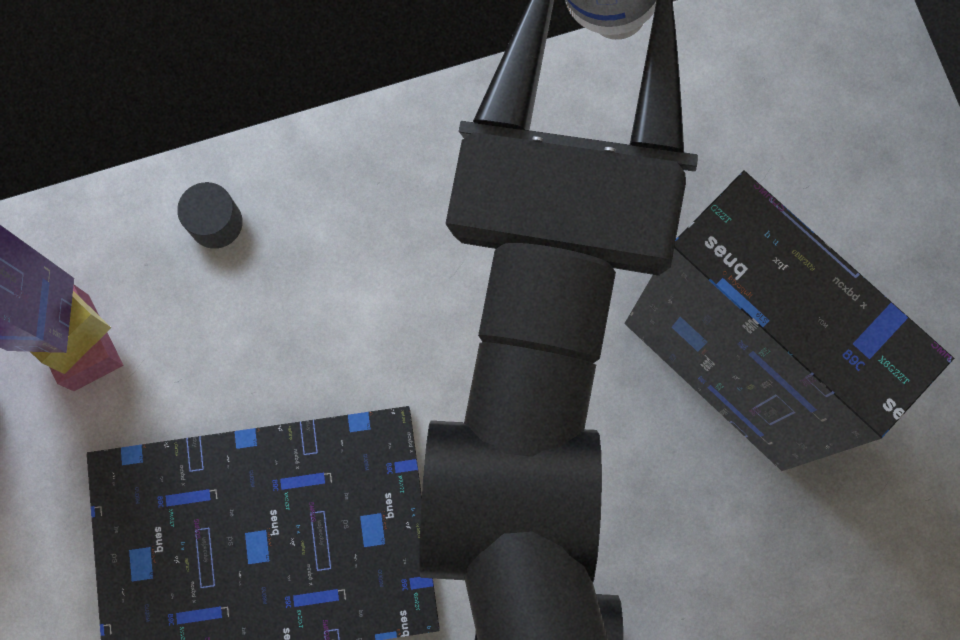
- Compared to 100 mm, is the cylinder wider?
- No.
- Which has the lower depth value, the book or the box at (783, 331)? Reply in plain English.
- The box, by the look of it.
